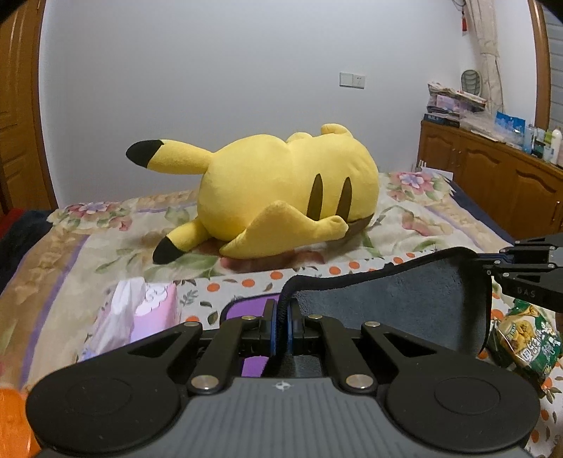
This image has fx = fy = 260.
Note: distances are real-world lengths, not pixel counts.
1. Between point (175, 123) and point (423, 104), what's the distance?
~163.1 centimetres
2. So how far away from us is the bed at (106, 254) in this picture?
~48.0 centimetres
3. Is point (264, 242) nearer the camera than point (323, 43), or is it the reverse?
point (264, 242)
4. Point (165, 104) is how far from the camera?
~117.7 centimetres
5. If I'm looking through this camera, how far away is point (312, 304)?
~16.3 centimetres
6. How far is point (312, 304) from the bed at (106, 254)?
~51.8 centimetres
7. Can you see whether point (175, 123) or point (99, 424) is farther from the camera?
point (175, 123)
8. Next, the distance between point (165, 104) and point (264, 242).
~123.2 centimetres
